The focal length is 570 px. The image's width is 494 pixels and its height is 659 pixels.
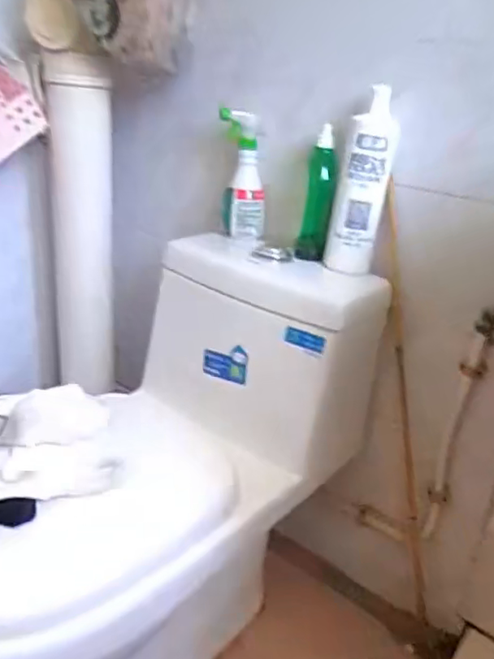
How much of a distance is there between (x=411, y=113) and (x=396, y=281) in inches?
10.33

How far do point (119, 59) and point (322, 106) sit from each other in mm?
368

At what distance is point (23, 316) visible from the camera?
4.202 feet

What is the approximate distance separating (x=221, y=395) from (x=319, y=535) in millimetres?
405

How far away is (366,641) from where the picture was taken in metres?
1.023

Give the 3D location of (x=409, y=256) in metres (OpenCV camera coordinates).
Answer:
(0.260, -0.117, 0.895)

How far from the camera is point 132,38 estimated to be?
2.848 feet

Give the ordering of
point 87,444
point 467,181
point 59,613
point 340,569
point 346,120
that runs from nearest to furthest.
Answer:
1. point 59,613
2. point 87,444
3. point 346,120
4. point 467,181
5. point 340,569

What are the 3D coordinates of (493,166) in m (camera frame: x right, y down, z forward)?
(0.397, -0.262, 0.897)

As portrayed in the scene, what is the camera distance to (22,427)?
67.3 cm

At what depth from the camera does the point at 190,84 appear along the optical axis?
101.8 centimetres

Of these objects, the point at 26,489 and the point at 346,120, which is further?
the point at 346,120

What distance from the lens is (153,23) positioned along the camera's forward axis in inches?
33.21

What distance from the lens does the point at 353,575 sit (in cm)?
109.0

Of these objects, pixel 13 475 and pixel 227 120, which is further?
pixel 227 120

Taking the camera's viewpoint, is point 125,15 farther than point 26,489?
Yes

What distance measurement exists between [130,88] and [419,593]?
1.020 metres

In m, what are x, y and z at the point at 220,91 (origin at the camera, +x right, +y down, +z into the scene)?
(-0.045, -0.419, 1.007)

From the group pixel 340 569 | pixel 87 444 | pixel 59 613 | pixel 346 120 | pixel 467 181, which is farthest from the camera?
pixel 340 569

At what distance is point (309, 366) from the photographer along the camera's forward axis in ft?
2.654

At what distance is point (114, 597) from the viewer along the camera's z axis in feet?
2.064

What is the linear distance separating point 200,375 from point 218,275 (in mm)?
166

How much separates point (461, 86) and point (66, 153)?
2.274ft
